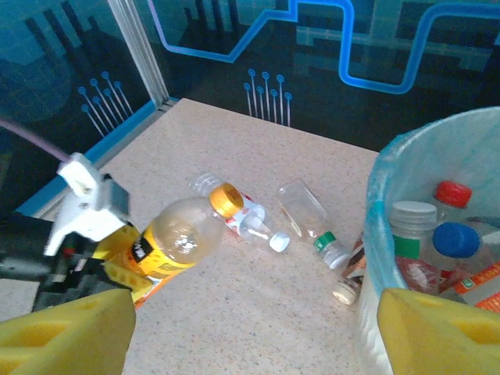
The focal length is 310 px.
- The white cap at pixel (278,242) is the destination. Which way should the blue cap at pixel (455,240) be pushed: left or right?
- left
- Would getting the blue cap at pixel (455,240) to the white cap at pixel (278,242) involve moving it closer to the camera or farther from the camera?
- farther
